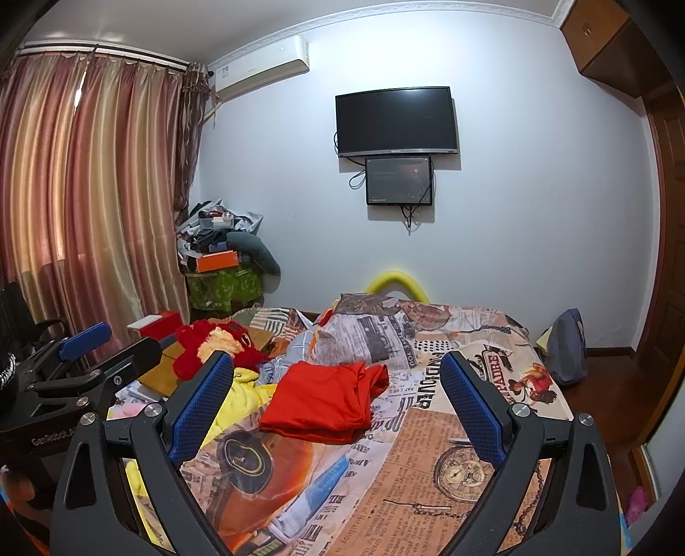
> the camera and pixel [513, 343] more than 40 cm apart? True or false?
true
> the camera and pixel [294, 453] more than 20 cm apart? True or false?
true
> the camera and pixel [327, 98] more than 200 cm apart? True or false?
false
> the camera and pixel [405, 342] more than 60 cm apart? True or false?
true
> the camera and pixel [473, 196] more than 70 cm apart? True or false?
true
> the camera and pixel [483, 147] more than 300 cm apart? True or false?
false
